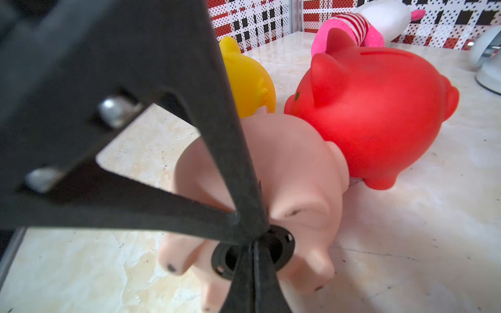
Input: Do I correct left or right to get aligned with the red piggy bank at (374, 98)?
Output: Should be right.
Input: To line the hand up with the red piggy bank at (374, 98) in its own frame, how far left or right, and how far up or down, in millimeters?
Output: The alignment correction needed for the red piggy bank at (374, 98) in the tool frame is 79 mm to the right and 67 mm up.
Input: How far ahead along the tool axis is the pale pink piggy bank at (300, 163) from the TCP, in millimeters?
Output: Close to 11 mm.
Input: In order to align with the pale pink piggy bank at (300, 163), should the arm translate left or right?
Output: Right, no doubt.
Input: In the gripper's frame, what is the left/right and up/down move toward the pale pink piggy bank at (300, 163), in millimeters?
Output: The gripper should go 22 mm to the right and 46 mm up.
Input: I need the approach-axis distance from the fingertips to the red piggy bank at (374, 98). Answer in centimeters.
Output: 5.5 cm in the pointing direction.
